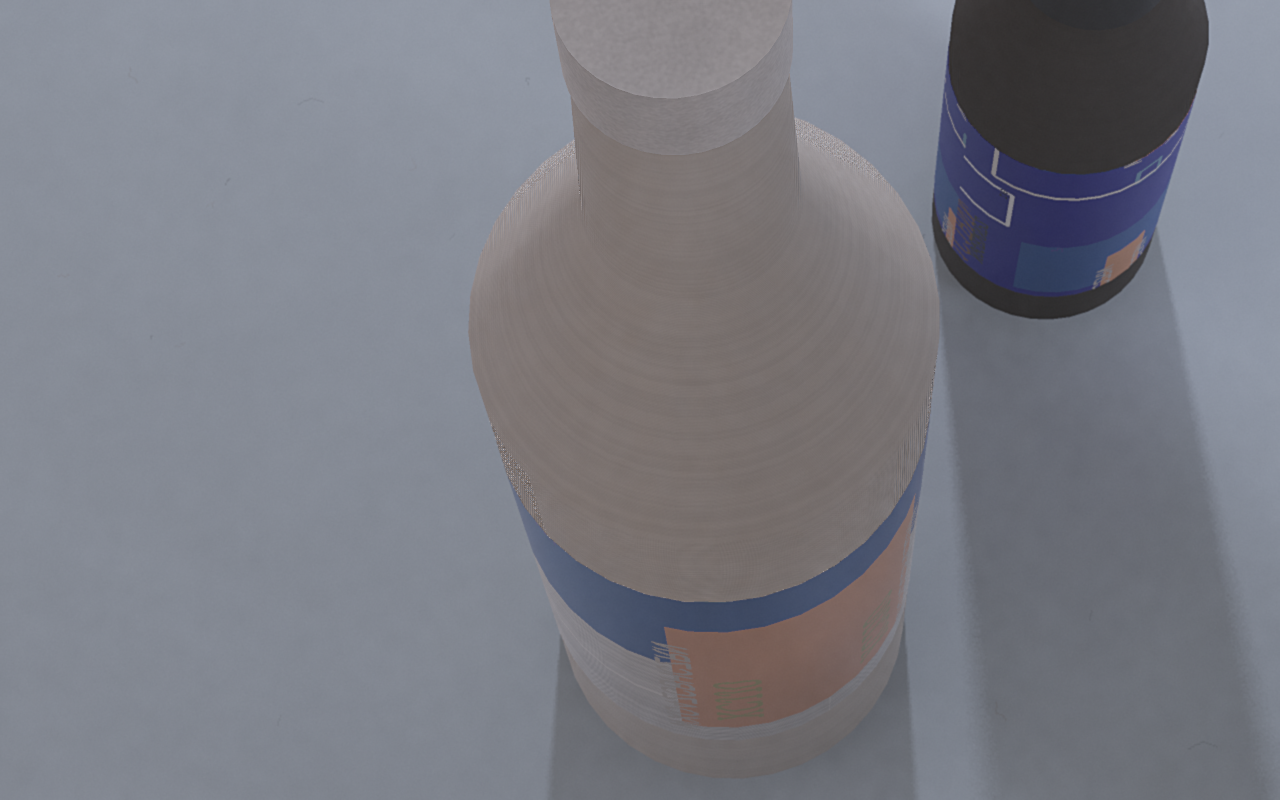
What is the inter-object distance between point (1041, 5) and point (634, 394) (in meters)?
0.15

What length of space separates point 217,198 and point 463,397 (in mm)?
78

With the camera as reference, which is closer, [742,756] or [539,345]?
[539,345]

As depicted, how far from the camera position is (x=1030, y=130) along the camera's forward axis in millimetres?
561

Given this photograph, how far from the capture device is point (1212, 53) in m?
0.67

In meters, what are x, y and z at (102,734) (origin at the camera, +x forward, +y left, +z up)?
(0.633, 0.119, -0.074)

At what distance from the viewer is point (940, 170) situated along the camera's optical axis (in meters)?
0.62

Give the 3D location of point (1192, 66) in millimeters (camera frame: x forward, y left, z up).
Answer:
(560, -109, 66)

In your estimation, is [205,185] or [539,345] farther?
[205,185]

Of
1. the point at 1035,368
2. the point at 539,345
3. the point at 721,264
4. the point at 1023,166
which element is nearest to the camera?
the point at 721,264

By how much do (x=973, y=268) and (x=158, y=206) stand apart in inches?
7.58

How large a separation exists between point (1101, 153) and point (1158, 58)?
0.079ft

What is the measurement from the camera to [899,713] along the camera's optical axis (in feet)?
2.05

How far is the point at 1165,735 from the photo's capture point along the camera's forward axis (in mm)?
620

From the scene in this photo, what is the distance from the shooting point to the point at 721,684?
0.54 m

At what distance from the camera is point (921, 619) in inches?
24.86

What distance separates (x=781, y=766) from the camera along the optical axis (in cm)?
61.7
